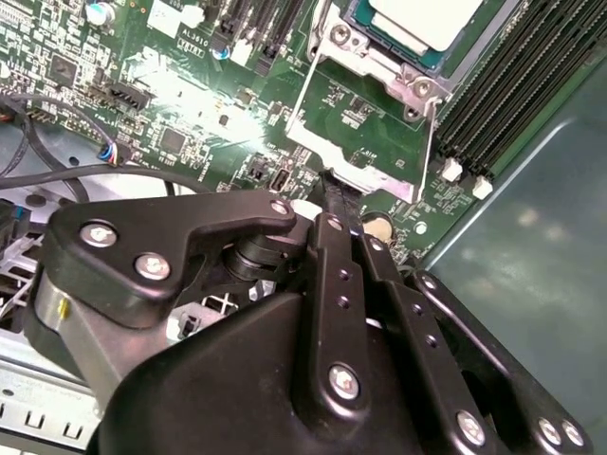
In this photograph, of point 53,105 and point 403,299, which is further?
point 53,105

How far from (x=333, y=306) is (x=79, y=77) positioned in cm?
17.6

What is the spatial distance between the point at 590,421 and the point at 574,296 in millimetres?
44

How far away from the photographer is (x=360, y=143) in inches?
7.76

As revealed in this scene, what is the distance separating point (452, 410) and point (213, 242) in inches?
2.56

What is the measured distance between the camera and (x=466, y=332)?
0.332ft

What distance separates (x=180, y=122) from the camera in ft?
0.631

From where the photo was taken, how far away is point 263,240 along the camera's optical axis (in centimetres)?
11.1

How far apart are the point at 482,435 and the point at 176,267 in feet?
0.208

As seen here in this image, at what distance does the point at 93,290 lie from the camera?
68 mm

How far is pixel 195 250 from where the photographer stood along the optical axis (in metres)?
0.092

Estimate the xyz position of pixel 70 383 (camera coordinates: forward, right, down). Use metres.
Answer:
(0.174, -0.108, 0.074)

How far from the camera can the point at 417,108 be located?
184 millimetres

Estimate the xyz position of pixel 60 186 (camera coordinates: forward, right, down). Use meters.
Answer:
(0.227, -0.147, -0.024)

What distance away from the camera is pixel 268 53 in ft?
0.530

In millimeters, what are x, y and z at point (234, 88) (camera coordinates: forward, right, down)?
(183, -33, -67)

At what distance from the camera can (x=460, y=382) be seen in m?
0.075

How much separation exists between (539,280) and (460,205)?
0.068 m

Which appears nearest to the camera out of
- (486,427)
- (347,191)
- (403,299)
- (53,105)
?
(486,427)

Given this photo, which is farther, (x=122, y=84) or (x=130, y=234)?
(x=122, y=84)

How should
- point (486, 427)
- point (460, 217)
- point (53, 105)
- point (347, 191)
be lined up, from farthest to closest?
point (460, 217) > point (53, 105) > point (347, 191) > point (486, 427)
